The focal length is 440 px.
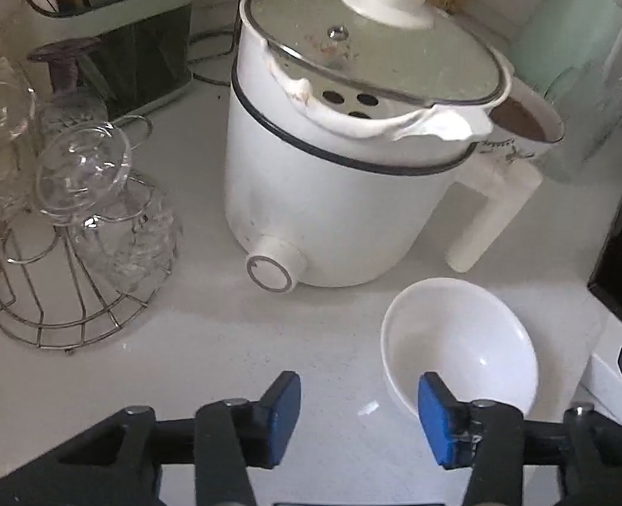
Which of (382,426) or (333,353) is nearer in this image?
(382,426)

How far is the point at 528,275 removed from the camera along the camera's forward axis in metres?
0.407

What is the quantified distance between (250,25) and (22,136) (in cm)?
15.9

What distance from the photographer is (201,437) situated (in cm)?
8.5

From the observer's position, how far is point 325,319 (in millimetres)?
334

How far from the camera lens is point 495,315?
1.029 ft

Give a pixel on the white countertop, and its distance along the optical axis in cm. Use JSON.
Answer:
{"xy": [135, 381], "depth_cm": 27.6}

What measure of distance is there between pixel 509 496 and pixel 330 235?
0.238 meters

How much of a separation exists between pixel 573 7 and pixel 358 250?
0.509 m

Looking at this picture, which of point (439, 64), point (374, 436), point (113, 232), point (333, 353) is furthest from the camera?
point (333, 353)

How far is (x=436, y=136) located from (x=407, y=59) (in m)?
0.045

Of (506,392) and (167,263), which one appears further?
(167,263)

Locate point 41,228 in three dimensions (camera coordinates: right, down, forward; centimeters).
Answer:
(-22.7, -2.4, 32.6)

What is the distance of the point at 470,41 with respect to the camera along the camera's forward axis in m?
0.265

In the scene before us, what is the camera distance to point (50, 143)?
8.24 inches

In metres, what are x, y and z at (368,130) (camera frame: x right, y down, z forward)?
(0.028, -0.062, 0.218)

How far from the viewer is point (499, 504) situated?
58 millimetres

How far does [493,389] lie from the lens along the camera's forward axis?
30.3 centimetres
